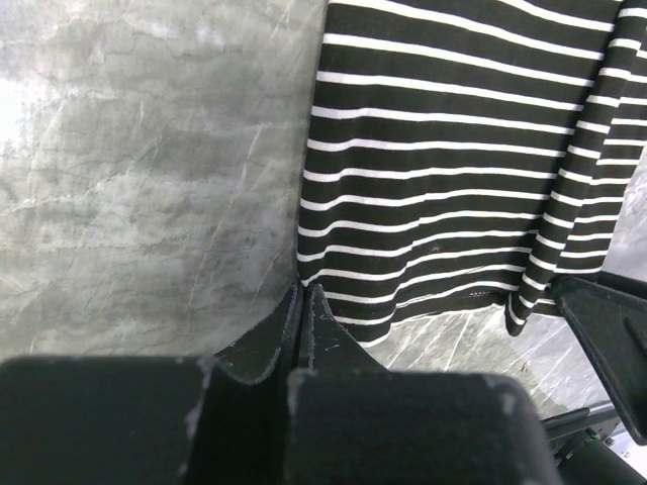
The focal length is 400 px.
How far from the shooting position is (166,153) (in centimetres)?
10.8

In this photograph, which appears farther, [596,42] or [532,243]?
[532,243]

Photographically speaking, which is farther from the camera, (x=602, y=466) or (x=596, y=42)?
(x=602, y=466)

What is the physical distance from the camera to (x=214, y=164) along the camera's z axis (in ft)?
0.38

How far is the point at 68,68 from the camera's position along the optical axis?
0.296 ft

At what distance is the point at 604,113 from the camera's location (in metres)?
0.16

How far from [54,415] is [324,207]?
108 mm

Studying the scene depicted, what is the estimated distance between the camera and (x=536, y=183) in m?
0.18

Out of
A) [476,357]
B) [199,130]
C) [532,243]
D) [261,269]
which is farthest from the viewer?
[476,357]

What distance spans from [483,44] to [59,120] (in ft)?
0.43

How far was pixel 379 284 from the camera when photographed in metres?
0.16

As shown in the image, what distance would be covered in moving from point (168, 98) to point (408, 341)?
157 millimetres

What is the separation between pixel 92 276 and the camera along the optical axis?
11.4 centimetres

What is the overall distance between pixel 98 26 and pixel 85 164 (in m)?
0.03

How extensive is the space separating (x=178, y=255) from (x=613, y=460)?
460 millimetres

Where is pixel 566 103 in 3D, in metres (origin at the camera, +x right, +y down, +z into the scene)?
(0.101, -0.059, 0.162)

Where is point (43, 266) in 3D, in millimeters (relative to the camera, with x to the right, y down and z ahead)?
(-76, 6, 107)

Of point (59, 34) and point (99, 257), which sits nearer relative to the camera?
point (59, 34)

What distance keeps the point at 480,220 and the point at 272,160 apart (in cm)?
10.1

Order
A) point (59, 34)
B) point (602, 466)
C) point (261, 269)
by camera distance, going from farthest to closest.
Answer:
point (602, 466)
point (261, 269)
point (59, 34)

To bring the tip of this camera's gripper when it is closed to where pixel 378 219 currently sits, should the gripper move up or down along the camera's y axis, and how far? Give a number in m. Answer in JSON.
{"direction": "up", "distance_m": 0.027}

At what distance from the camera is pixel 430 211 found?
15.9 centimetres

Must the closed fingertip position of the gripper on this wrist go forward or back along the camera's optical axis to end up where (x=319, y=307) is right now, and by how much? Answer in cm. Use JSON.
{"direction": "back", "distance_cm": 3.4}

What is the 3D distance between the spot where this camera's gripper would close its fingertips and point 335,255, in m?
0.02

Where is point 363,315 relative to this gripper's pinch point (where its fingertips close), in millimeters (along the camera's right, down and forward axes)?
(23, 12, 15)

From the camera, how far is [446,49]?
0.13 metres

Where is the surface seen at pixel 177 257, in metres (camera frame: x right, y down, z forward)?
(-0.045, 0.004, 0.124)
